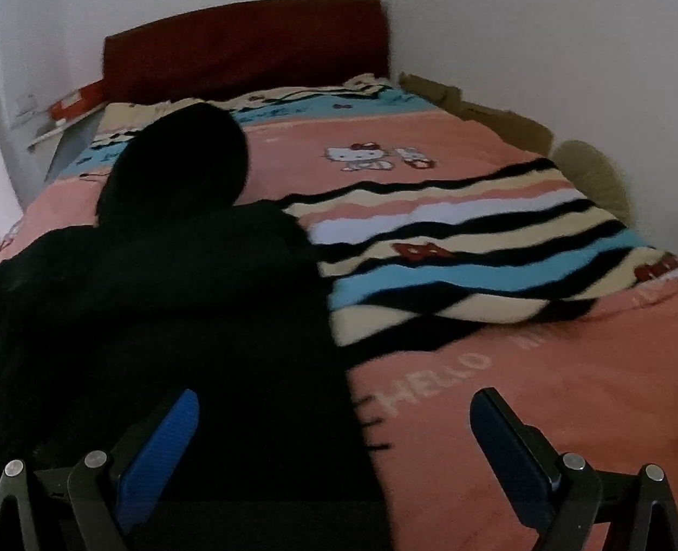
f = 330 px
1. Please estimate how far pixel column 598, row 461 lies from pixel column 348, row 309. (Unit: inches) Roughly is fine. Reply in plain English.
The straight-line distance between pixel column 598, row 461 and pixel column 348, row 309 is 11 in.
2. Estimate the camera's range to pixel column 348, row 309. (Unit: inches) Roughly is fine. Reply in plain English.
Measured from the camera, pixel column 348, row 309 is 13 in away.
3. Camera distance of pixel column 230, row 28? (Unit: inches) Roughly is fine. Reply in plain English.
From the lens, pixel column 230, row 28 is about 49 in away.
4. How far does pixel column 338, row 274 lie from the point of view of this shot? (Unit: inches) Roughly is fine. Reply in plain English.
From the lens, pixel column 338, row 274 is about 16 in away.
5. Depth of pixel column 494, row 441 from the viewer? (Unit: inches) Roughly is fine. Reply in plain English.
Measured from the camera, pixel column 494, row 441 is 3 in away.
